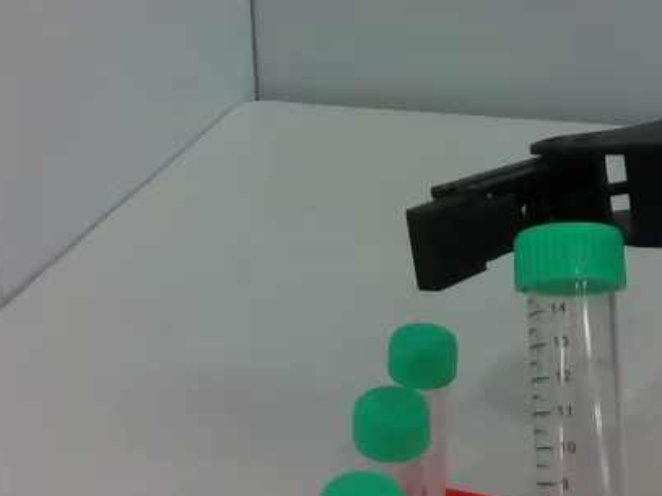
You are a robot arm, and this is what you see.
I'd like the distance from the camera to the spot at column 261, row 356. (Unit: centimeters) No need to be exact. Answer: Roughly 49 centimeters from the viewpoint.
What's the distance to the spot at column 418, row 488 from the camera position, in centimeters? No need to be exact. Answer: I'd say 28 centimeters.
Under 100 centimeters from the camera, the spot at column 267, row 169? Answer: Yes
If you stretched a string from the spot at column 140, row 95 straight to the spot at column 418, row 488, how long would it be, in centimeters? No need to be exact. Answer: I'd say 44 centimeters.
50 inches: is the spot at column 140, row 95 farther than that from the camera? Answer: No
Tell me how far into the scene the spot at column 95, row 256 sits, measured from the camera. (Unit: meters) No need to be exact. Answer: About 0.59 meters from the camera.
